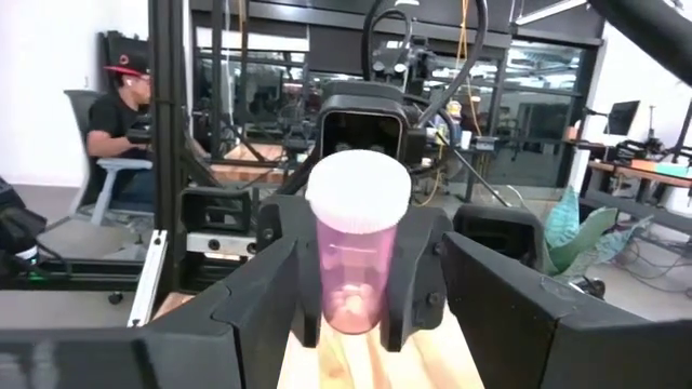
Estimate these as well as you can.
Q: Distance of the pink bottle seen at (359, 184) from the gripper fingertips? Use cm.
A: Around 3.2 cm.
